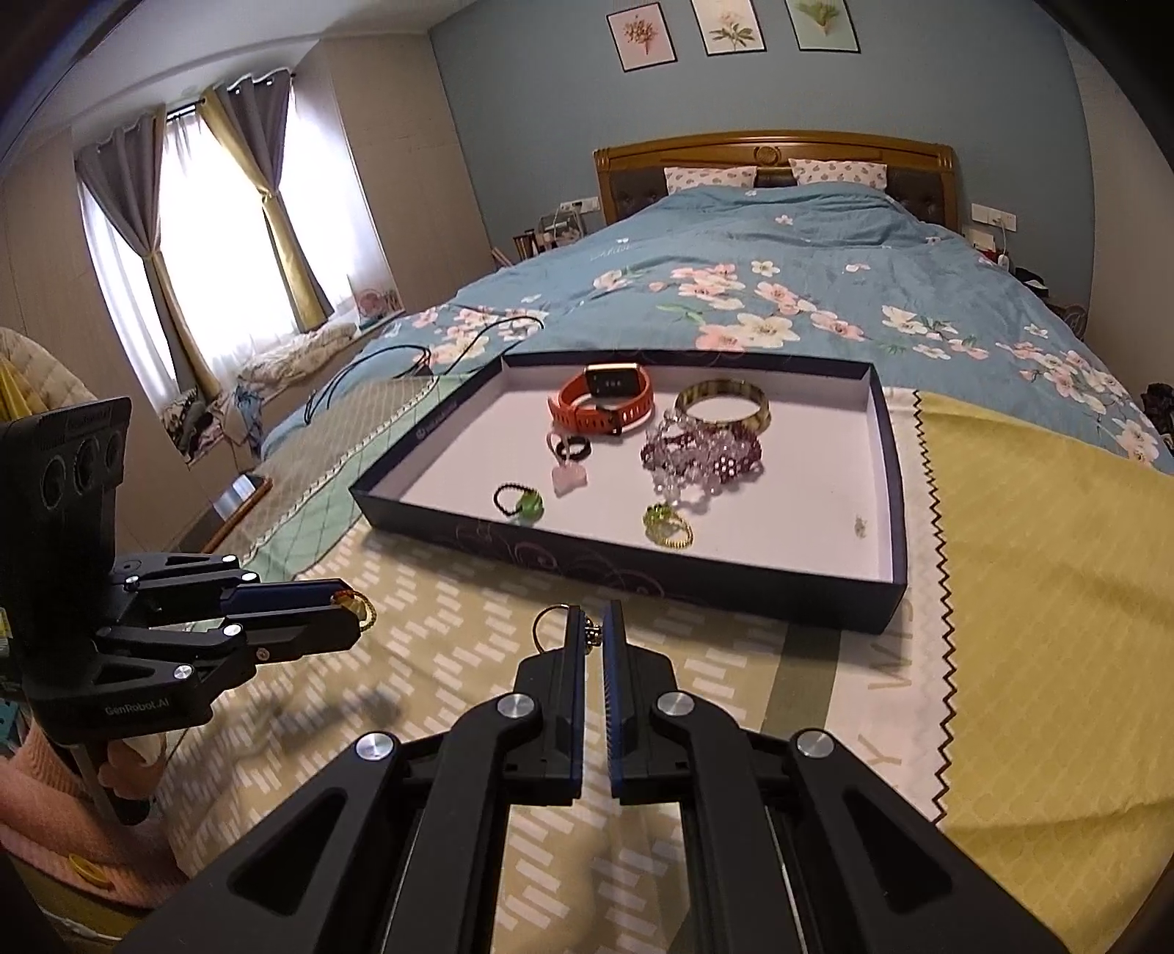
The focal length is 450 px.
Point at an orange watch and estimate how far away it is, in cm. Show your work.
Location: (605, 382)
Endpoints: (548, 402), (652, 397)
Apparent span = √((652 - 548)² + (402 - 397)²) = 104 px
Actual span ≈ 7.3 cm
Distance = focal length · actual span / apparent span = 450 · 7.3 / 104 = 31.6 cm
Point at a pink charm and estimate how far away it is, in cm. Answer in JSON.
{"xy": [569, 475], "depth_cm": 26.1}
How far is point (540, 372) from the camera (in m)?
0.366
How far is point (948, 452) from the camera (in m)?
0.211
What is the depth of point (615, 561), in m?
0.185
